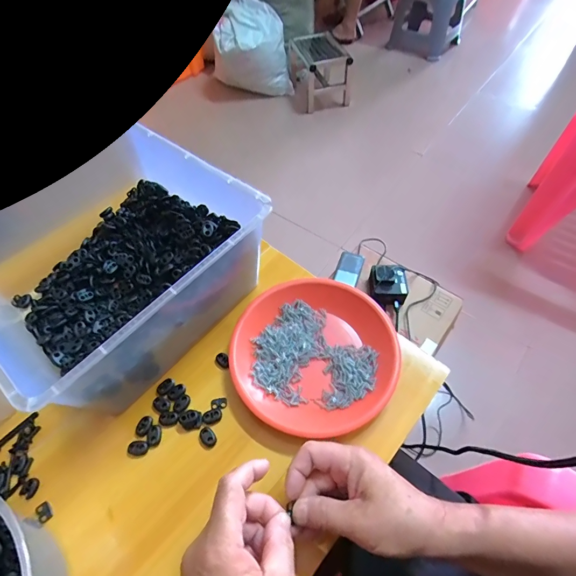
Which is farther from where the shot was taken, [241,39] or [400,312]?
[241,39]

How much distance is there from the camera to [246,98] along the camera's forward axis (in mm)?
1970

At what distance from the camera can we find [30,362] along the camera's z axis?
1.222 feet

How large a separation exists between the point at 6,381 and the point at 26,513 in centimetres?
16.3

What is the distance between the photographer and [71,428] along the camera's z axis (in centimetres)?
40.9

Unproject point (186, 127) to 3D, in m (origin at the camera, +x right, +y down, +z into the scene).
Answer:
(-0.644, -1.020, 2.271)

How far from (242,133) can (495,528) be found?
2.27 meters

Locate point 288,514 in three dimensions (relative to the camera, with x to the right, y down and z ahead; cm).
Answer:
(0.0, 19.1, 30.2)

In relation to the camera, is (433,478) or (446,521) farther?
(433,478)

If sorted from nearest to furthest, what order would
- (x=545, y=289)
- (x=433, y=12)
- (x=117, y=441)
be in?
1. (x=117, y=441)
2. (x=545, y=289)
3. (x=433, y=12)

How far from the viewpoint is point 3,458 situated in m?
0.39

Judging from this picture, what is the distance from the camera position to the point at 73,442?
40.0 cm

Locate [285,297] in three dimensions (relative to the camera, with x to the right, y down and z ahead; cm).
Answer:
(-0.4, 1.3, 47.1)

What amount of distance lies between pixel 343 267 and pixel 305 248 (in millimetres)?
469

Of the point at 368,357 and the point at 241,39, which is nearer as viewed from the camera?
the point at 368,357

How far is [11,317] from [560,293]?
1.28 m

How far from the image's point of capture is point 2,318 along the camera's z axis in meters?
0.43

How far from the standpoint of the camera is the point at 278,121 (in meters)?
2.02

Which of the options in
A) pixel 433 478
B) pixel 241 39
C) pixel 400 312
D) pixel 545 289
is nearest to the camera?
pixel 433 478

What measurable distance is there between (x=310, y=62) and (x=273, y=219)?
2.880ft

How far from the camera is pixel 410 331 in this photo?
0.74m

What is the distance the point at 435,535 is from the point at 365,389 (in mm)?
151

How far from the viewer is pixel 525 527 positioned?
28.1cm
